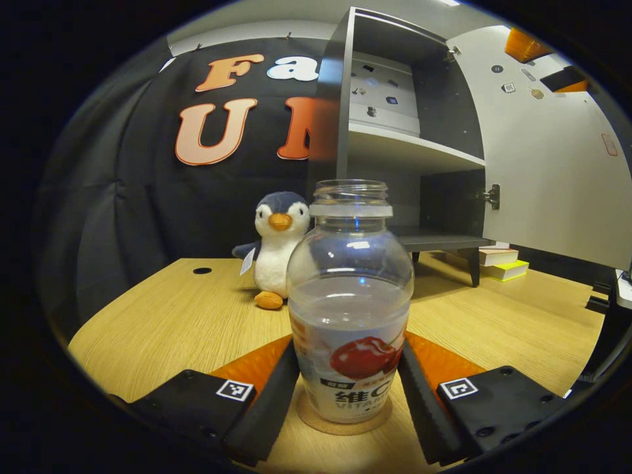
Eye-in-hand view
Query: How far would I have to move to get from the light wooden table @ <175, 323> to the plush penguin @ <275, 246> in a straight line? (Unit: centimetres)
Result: 23.5 centimetres.
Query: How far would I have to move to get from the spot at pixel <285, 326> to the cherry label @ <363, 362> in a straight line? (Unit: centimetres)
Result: 23.5 centimetres.
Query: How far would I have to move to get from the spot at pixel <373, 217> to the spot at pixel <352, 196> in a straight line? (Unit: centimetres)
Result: 1.5 centimetres.
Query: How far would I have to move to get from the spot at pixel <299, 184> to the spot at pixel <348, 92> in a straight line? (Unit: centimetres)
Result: 43.5 centimetres.
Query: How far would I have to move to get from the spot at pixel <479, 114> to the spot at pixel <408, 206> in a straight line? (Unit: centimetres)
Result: 37.7 centimetres.
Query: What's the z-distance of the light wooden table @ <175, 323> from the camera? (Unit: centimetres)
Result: 26.0 centimetres.
